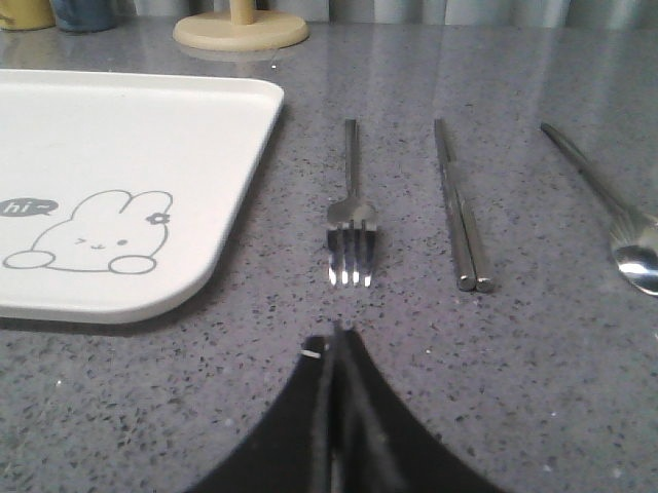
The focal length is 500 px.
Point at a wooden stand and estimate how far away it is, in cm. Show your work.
Location: (241, 30)
Endpoints: (176, 25), (305, 25)
Size in the image = 305 − 176 = 129 px
Actual size ≈ 14.1 cm
Depth = focal length × actual size ÷ size in the image = 500 × 14.1 ÷ 129 = 54.7 cm
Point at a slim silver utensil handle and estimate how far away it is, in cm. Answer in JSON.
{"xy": [615, 204], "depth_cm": 27.3}
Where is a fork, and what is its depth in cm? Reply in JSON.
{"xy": [351, 216], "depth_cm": 24.4}
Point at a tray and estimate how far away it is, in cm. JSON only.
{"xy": [129, 168], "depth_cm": 29.9}
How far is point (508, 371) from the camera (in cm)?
17.9
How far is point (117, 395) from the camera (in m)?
0.169
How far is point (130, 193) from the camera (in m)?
0.275
